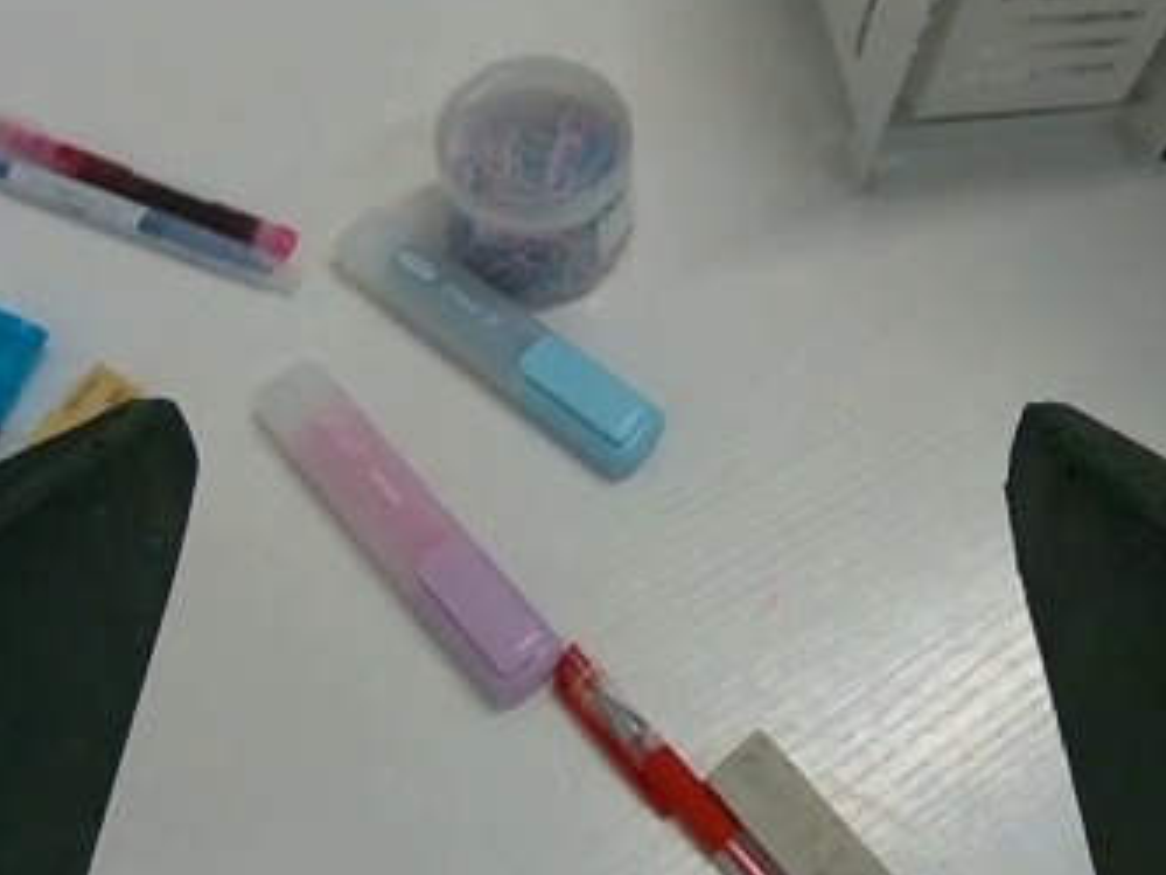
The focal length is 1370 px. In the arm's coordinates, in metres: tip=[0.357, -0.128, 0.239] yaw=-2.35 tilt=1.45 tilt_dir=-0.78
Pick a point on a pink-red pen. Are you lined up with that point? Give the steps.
Pink-red pen: pixel (611, 719)
Spot straight below the gripper: (584, 843)
Gap right in the picture ≈ 0.006 m
Gap up in the picture ≈ 0.031 m
Picture right, in the arm's axes = (cos(yaw), sin(yaw)) = (cos(-2.35), sin(-2.35)) = (-0.703, -0.711)
Picture up, in the arm's axes = (-sin(yaw), cos(yaw)) = (0.711, -0.703)
Move = gap right × picture right + gap up × picture up = 0.006 × (-0.703, -0.711) + 0.031 × (0.711, -0.703) = (0.018, -0.026) m
Goal = tip + move = (0.357, -0.128) + (0.018, -0.026) = (0.375, -0.154) m
Length of the move = √(0.018² + (-0.026)²) = 0.032 m
Lined up (within 0.02 m)? 0.032 ≥ 0.02, so no
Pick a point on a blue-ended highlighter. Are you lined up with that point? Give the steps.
Blue-ended highlighter: pixel (579, 404)
Spot straight below the gripper: (584, 843)
Gap right in the picture ≈ -0.004 m
Gap up in the picture ≈ 0.118 m
Picture right, in the arm's axes = (cos(yaw), sin(yaw)) = (cos(-2.35), sin(-2.35)) = (-0.703, -0.711)
Picture up, in the arm's axes = (-sin(yaw), cos(yaw)) = (0.711, -0.703)
Move = gap right × picture right + gap up × picture up = -0.004 × (-0.703, -0.711) + 0.118 × (0.711, -0.703) = (0.087, -0.080) m
Goal = tip + move = (0.357, -0.128) + (0.087, -0.080) = (0.444, -0.208) m
Length of the move = √(0.087² + (-0.080)²) = 0.118 m
Lined up (within 0.02 m)? 0.118 ≥ 0.02, so no
